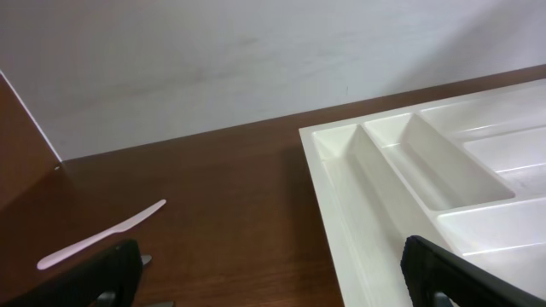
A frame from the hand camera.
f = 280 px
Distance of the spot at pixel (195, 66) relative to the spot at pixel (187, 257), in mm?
391 mm
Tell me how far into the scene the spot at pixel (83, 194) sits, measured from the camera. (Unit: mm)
509 mm
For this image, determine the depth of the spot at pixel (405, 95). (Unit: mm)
581 mm
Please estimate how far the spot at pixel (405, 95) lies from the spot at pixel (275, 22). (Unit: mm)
306 mm
